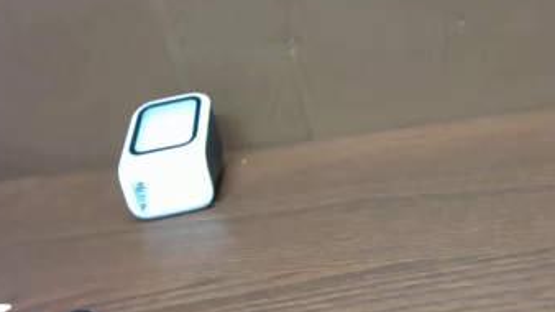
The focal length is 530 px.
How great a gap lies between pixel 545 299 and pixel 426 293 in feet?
0.26

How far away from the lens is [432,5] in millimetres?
555

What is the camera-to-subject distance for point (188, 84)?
26.51 inches

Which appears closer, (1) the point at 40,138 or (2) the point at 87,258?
(2) the point at 87,258

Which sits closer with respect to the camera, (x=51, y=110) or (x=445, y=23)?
(x=445, y=23)

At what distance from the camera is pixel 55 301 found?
1.601 ft

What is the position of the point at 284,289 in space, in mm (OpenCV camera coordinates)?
(8, 102, 414)

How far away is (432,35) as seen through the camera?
22.43 inches

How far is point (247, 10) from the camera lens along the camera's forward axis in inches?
24.10

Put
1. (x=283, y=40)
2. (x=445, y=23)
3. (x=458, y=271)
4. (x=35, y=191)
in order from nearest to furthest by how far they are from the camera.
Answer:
(x=458, y=271), (x=445, y=23), (x=283, y=40), (x=35, y=191)

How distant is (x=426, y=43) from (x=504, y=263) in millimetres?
292

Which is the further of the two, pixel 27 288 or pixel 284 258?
pixel 27 288

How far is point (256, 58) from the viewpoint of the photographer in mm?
636

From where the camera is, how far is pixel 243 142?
692 mm

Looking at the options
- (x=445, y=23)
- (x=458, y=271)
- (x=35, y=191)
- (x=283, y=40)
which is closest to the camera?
(x=458, y=271)

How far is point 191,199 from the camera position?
22.15 inches

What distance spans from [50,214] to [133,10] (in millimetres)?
252

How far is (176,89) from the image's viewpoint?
68.1 cm

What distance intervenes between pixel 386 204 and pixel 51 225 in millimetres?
373

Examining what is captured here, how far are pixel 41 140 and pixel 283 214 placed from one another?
0.41 metres

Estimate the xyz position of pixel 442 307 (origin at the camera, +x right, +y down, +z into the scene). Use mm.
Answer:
(111, 102, 346)

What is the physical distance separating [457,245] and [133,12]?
457mm

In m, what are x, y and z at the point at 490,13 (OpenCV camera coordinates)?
(0.229, -0.154, 0.542)
